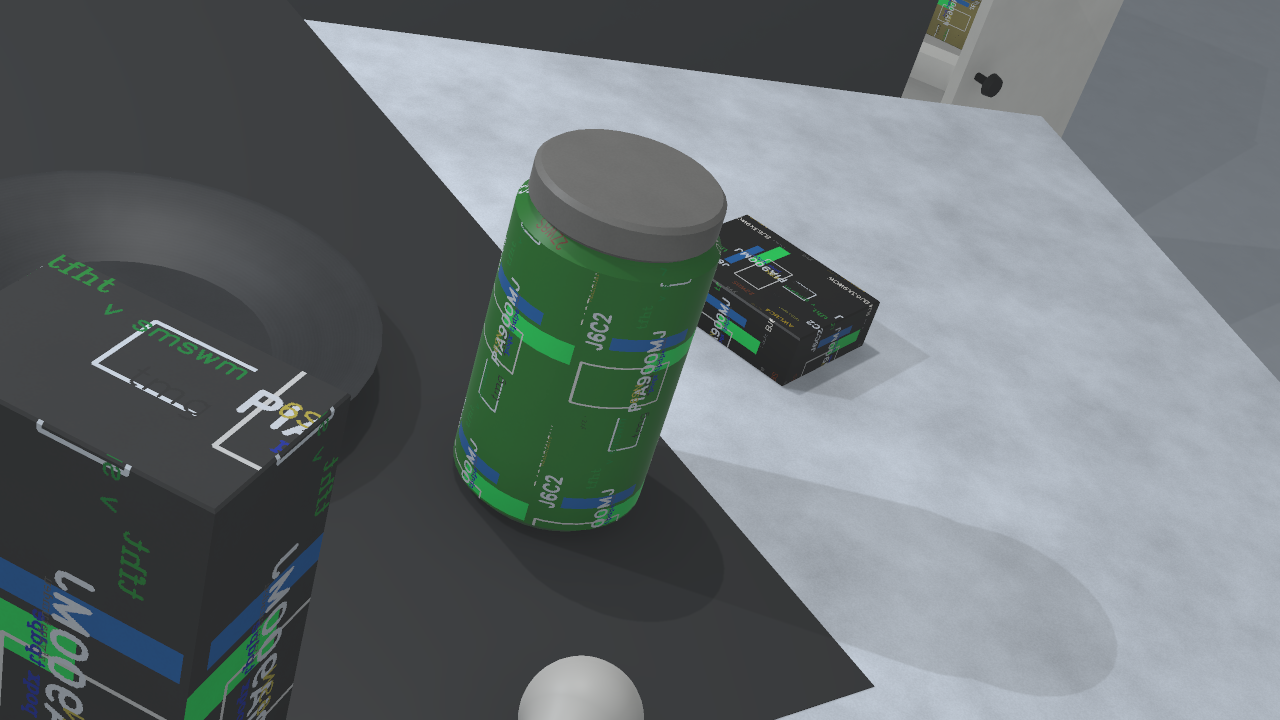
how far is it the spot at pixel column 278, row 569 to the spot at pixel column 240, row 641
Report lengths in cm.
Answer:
2.2
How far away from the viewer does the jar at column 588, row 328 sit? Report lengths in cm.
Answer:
58.4
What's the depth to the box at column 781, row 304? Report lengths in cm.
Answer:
78.0
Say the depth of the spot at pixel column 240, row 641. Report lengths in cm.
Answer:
44.4
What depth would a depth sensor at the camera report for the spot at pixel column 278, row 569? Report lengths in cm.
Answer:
44.7
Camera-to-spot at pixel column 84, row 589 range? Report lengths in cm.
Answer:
42.1
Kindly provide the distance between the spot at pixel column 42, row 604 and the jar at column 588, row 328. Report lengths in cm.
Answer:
22.1
